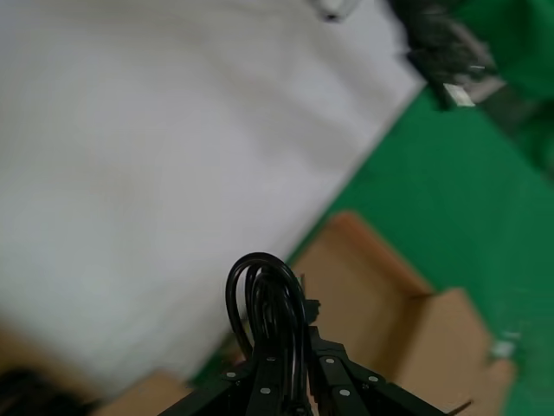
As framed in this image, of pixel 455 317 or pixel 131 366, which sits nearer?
pixel 131 366

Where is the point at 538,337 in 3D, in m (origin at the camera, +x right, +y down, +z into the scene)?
(0.467, 0.229, 0.602)

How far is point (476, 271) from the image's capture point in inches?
23.43

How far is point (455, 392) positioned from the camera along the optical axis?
480 mm

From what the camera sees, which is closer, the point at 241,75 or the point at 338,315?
the point at 338,315

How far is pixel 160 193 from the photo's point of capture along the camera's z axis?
42.2 centimetres

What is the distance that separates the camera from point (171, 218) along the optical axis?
16.43 inches

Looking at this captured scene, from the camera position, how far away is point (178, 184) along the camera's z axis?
43.4 centimetres

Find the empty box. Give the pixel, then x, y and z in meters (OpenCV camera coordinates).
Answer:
[381,295], at (0.153, 0.127, 0.507)

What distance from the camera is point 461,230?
0.611m

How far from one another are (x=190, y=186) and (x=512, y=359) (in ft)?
1.952

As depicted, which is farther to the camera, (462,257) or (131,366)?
(462,257)

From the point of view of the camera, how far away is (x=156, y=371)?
1.186 ft

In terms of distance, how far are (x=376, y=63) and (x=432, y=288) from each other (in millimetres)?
434

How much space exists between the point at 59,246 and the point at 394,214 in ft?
1.554

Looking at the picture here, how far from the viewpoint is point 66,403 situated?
12.24 inches

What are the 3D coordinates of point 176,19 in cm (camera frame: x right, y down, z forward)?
(-15.9, -29.5, 52.0)

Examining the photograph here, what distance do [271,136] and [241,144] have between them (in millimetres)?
51
